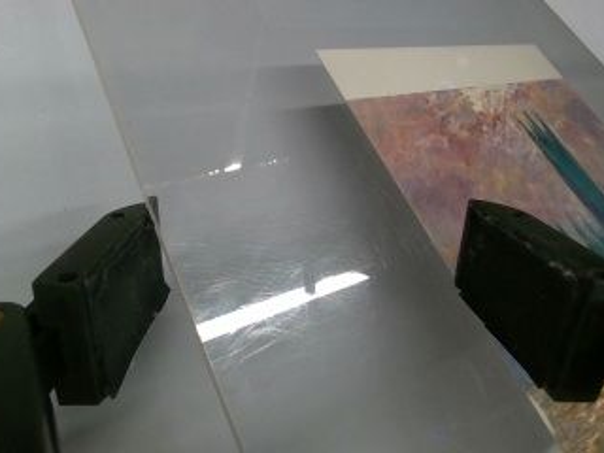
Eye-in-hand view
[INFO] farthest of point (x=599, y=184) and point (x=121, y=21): point (x=599, y=184)
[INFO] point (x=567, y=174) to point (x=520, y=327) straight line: 103 mm
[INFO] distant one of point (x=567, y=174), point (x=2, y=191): point (x=567, y=174)
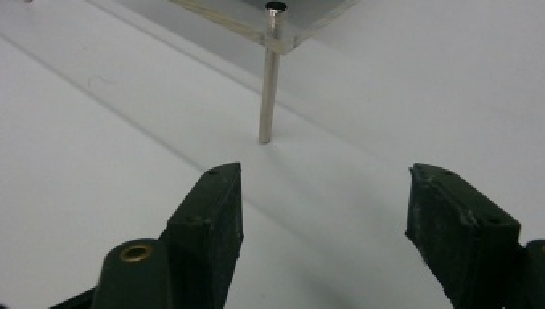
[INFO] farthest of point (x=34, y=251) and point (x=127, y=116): point (x=127, y=116)
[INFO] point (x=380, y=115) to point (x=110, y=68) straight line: 163 mm
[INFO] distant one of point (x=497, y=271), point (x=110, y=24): point (x=110, y=24)
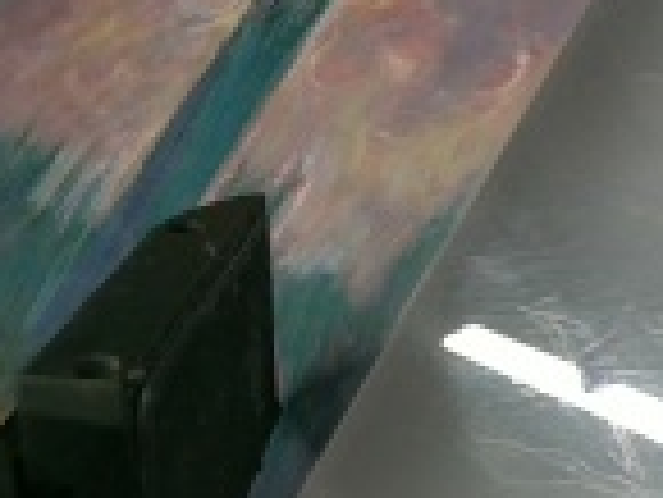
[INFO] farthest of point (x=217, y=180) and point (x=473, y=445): point (x=217, y=180)
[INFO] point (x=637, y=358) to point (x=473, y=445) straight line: 17 mm
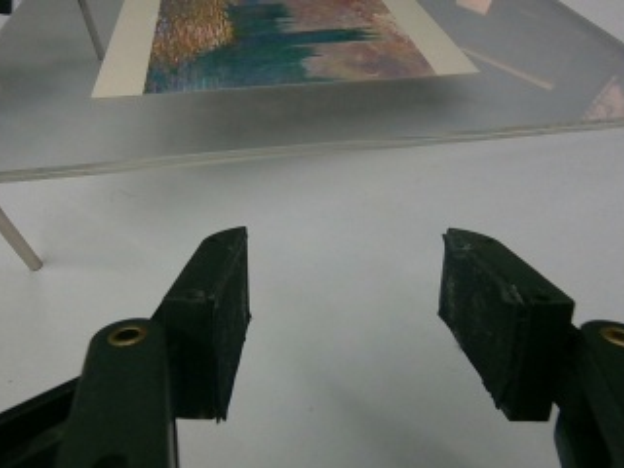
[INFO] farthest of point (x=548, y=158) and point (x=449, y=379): point (x=548, y=158)
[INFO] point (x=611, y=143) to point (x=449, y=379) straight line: 147 mm
